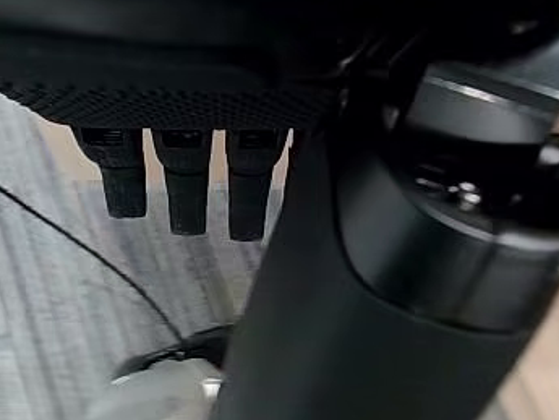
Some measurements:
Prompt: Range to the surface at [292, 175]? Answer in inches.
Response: Roughly 2.9 inches.

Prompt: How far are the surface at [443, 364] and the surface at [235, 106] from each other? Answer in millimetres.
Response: I get 46 millimetres.

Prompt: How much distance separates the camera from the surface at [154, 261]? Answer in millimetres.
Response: About 573 millimetres from the camera.

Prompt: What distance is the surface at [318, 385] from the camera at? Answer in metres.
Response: 0.073 metres or so.

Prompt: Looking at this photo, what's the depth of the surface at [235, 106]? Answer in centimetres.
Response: Roughly 7.4 centimetres.

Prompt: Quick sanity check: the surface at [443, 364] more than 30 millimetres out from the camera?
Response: Yes.

